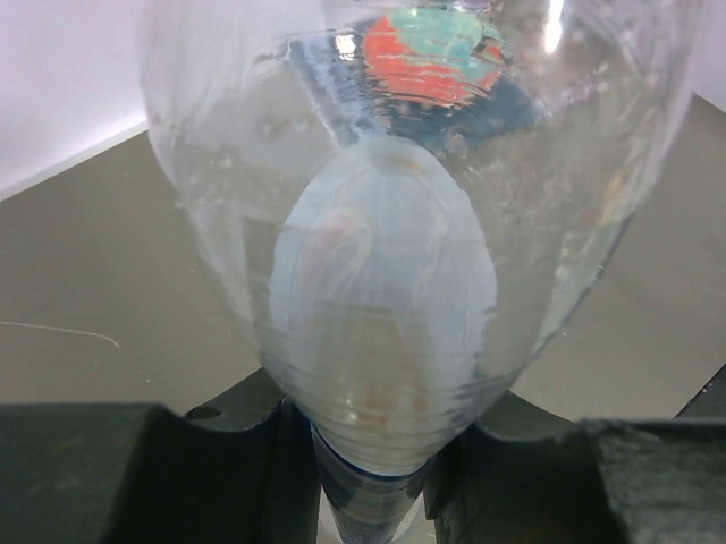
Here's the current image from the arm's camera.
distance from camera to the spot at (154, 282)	53 centimetres
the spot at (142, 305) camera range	51 centimetres
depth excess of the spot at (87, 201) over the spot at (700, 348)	8 centimetres
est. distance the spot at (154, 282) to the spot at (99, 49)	31 centimetres
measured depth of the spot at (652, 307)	52 centimetres
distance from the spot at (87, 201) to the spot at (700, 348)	77 centimetres
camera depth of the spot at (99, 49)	55 centimetres
